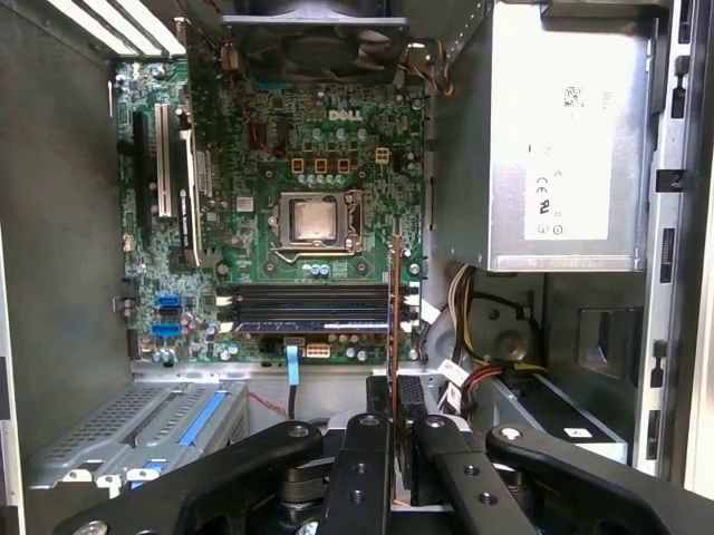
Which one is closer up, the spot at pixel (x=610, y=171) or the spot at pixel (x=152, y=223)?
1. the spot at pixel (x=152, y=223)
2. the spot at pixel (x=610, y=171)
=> 2
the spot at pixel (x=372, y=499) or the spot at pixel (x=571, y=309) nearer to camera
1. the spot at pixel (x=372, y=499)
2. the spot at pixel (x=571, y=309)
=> 1
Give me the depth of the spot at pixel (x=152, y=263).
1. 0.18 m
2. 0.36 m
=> 2
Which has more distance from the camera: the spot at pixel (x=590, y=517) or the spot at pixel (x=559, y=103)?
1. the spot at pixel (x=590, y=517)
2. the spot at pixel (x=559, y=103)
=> 2
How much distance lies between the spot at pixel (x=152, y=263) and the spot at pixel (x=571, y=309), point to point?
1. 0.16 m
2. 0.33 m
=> 2
